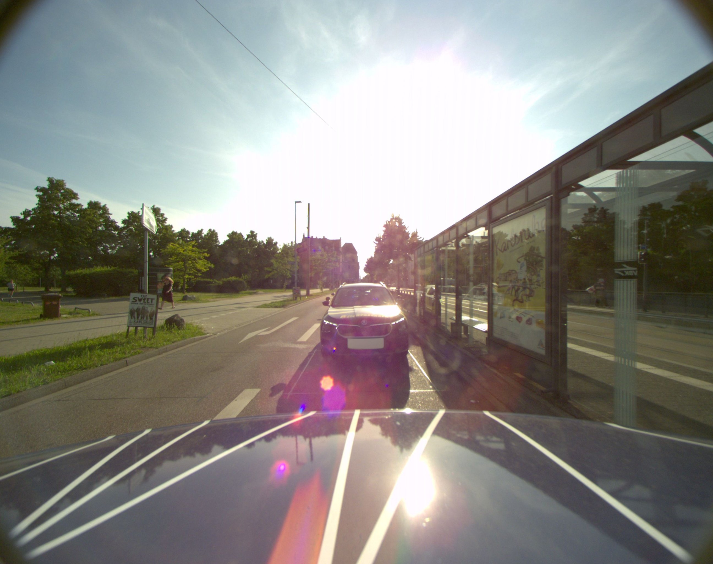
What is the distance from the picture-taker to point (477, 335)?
4815 millimetres

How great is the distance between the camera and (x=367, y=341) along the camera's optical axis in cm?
448

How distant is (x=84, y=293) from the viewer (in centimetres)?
2601

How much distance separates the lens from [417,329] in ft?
26.4

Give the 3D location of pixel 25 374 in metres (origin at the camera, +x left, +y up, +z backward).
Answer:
(5.74, -1.55, -4.32)

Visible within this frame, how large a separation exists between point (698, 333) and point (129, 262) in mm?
53045

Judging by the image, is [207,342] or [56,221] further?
[56,221]

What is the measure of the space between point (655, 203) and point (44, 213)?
162ft

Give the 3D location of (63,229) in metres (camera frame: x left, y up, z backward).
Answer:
(34.58, 6.51, -29.43)

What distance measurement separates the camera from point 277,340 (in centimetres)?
750

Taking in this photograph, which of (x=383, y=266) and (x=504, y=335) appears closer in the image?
(x=504, y=335)

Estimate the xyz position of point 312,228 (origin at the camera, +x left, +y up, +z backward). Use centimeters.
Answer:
(546, 668, -2980)

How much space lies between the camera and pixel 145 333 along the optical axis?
772cm

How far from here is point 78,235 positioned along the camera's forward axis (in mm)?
30307

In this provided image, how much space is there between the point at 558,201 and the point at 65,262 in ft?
161

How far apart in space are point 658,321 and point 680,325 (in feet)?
2.16

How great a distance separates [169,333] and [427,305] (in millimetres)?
7929

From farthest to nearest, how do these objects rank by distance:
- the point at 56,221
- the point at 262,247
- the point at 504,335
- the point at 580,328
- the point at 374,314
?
1. the point at 262,247
2. the point at 56,221
3. the point at 580,328
4. the point at 374,314
5. the point at 504,335

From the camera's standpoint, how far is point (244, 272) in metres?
54.4

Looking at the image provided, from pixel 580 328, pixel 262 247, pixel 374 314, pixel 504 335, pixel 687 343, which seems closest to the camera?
pixel 504 335

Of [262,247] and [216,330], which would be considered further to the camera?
[262,247]

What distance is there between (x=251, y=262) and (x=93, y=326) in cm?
4950

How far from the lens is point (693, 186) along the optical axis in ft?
9.30
